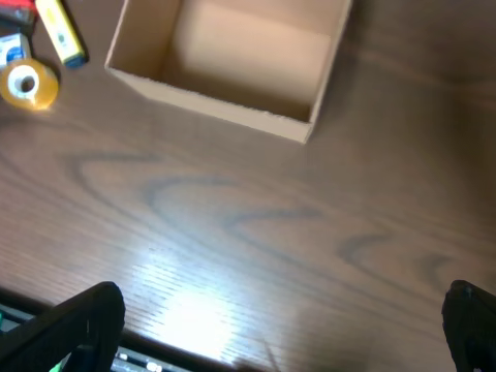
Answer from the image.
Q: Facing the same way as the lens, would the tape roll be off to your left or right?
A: left
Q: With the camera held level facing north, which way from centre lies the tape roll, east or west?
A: west
